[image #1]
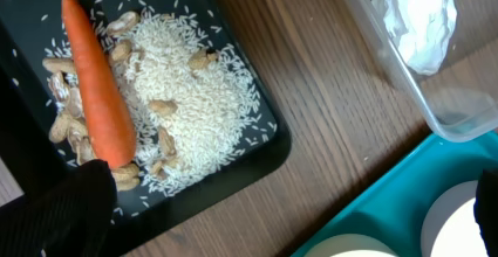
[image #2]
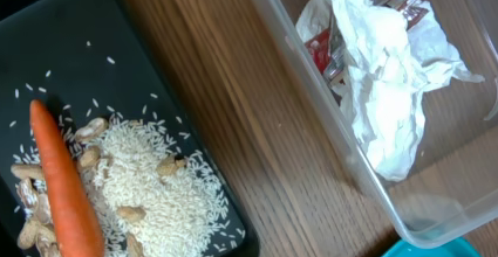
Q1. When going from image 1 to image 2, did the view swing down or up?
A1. up

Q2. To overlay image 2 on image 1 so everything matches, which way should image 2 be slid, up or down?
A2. up

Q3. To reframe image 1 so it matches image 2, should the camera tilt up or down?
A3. up

